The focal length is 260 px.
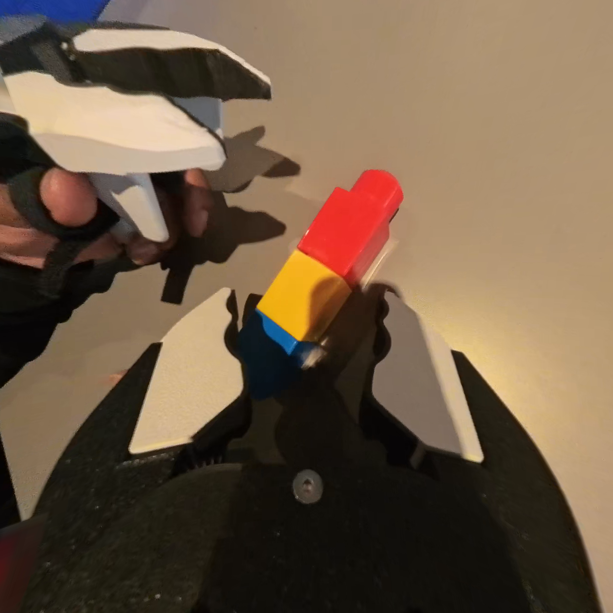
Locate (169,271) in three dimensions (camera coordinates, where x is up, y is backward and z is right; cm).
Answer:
(2.8, -20.5, -10.9)

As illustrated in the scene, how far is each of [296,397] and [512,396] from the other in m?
0.110

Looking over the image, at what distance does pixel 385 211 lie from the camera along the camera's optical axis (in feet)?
0.416

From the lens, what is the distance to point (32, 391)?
0.781 feet

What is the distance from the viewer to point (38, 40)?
0.358 ft

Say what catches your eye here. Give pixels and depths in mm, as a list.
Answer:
- yellow block (304, 298): 128 mm
- tower (327, 282): 126 mm
- grey bench (465, 133): 146 mm
- blue block (275, 354): 131 mm
- red block (351, 228): 126 mm

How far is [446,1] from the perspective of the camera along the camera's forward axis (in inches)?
6.30

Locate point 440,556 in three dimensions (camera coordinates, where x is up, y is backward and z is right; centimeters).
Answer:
(-4.0, -4.1, 2.1)

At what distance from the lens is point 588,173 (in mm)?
124

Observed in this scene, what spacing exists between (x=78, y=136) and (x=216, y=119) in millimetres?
75

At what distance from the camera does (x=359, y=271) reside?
0.140m

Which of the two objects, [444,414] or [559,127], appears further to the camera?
[559,127]

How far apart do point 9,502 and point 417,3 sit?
1.686ft

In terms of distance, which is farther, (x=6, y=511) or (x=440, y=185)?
(x=6, y=511)

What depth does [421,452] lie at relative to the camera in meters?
0.060

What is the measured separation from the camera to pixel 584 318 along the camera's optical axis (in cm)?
11.7

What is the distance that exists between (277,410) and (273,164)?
169 mm

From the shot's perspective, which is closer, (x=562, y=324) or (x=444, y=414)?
(x=444, y=414)
